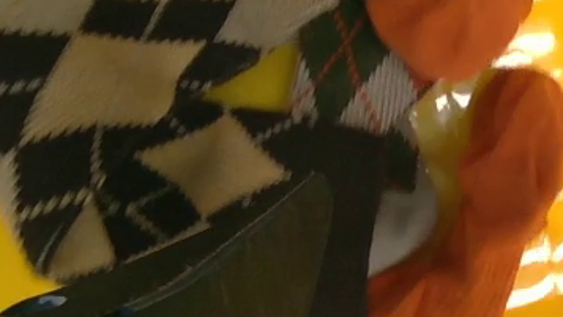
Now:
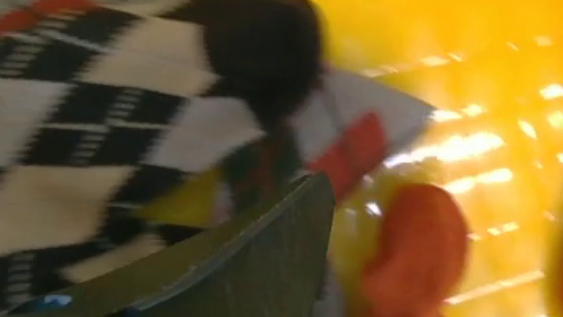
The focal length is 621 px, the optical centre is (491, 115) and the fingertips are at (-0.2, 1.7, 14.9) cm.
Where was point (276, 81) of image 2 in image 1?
out of view
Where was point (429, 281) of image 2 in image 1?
[539, 172]
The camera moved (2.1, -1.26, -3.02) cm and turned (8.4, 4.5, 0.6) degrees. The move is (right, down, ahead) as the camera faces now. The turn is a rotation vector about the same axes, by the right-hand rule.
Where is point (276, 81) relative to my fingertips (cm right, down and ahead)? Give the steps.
Match in image 1: out of view, so can't triangulate
Estimated depth: about 22.5 cm
Right of the camera = (x - centre x) * depth / focal length = (276 - 491) * 22.5 / 621 = -7.8 cm
Down from the camera = (y - centre y) * depth / focal length = (81 - 115) * 22.5 / 621 = -1.2 cm
Offset = (right, down, depth) - fingertips = (-7.8, -1.2, 22.5) - (-0.2, 1.7, 14.9) = (-7.6, -2.9, 7.6) cm
Between the fingers? no
